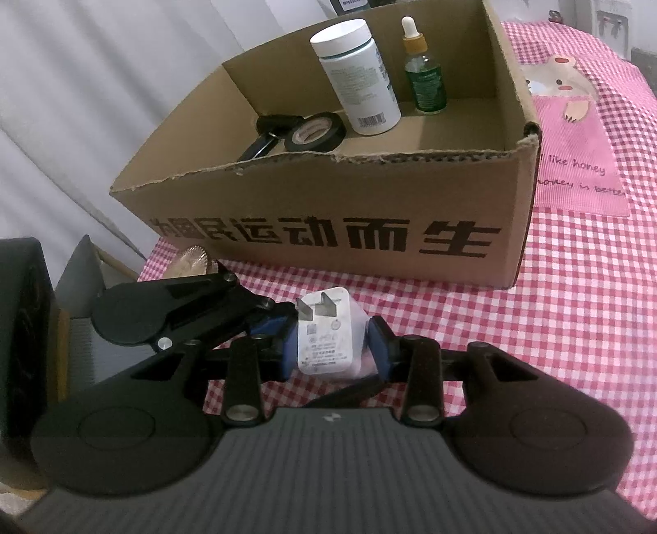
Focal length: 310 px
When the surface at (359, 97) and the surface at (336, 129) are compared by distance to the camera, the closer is the surface at (359, 97).
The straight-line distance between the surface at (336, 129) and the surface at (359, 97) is 49 mm.
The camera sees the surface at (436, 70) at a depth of 230 mm.
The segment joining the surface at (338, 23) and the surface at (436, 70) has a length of 100 mm.
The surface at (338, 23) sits 225 mm from the camera.
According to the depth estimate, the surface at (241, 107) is 352 mm from the camera.
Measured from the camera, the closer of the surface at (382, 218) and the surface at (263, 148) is the surface at (382, 218).
